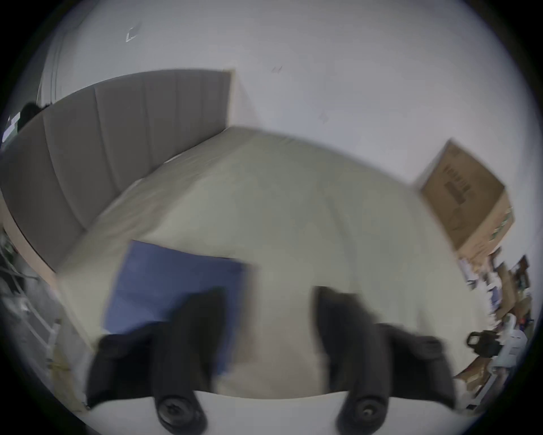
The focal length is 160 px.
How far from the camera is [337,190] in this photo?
1.923 feet

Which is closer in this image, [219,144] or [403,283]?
[403,283]

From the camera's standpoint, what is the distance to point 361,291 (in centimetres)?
29.9

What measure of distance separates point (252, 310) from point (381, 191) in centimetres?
83.7

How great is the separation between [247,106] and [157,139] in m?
0.656

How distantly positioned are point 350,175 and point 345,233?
1.508 ft

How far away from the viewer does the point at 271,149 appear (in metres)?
0.750

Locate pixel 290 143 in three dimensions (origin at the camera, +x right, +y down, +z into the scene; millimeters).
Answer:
(107, -437, 877)

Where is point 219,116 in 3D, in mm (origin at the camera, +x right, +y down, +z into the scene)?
(-295, -570, 755)

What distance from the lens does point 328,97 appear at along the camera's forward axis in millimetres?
718

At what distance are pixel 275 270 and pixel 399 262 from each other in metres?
0.400

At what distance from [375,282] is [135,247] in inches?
21.37

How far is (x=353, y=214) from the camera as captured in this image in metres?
0.497

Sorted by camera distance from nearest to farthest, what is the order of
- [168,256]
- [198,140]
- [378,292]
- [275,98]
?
[168,256], [378,292], [198,140], [275,98]

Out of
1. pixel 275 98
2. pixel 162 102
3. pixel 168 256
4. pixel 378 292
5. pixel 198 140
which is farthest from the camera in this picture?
pixel 275 98

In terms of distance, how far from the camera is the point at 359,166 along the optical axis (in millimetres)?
906

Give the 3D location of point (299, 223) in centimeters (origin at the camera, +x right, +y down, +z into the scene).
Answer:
(7.3, 1.3, 41.1)

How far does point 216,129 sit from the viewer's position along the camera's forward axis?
78.2 cm

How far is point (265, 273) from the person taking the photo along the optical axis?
294mm

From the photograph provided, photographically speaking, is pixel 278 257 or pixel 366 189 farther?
pixel 366 189

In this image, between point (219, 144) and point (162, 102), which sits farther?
point (219, 144)

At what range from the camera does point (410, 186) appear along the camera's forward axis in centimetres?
90.3

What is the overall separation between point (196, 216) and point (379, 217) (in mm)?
612
